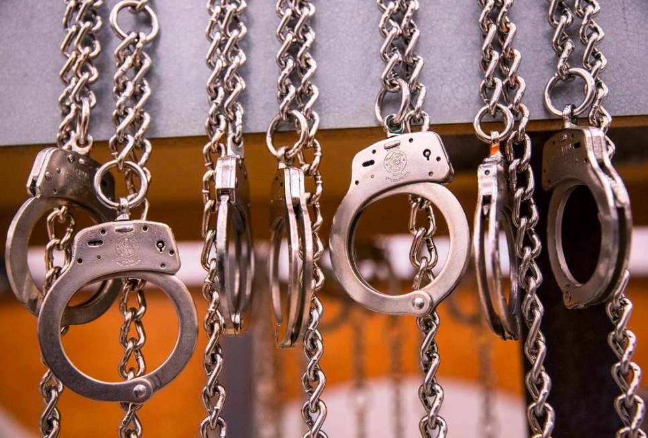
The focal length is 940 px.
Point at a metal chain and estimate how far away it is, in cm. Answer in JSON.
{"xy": [131, 349], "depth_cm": 47.1}
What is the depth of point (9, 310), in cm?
68.5
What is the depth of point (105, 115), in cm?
51.3
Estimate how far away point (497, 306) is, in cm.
44.2
